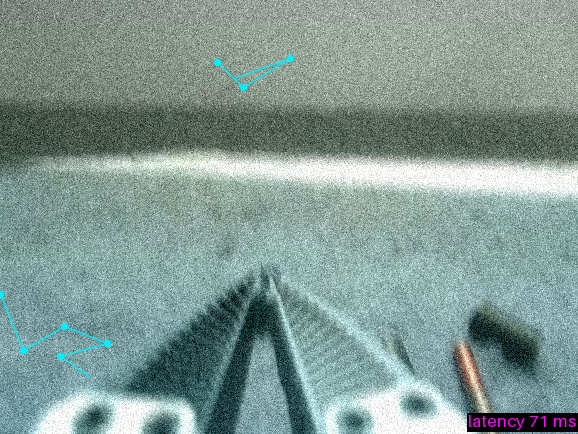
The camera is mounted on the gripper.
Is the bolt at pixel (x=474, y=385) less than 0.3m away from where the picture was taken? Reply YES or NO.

YES

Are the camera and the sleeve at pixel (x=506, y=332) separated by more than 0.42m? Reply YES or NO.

NO

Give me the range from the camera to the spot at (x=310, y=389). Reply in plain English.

Around 0.082m.

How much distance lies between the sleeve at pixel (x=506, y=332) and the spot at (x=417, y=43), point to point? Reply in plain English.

Around 0.297m, point to point.

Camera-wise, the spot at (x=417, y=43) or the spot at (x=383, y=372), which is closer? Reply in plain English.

The spot at (x=383, y=372), it seems.

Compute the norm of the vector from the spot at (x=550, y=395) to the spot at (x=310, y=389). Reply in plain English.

Around 0.188m, point to point.

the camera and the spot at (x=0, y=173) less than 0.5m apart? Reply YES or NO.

YES

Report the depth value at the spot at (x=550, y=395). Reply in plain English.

I'd estimate 0.207m.

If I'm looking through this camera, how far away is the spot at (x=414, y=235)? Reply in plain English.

Its depth is about 0.297m.

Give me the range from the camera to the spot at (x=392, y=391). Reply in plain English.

Roughly 0.077m from the viewpoint.

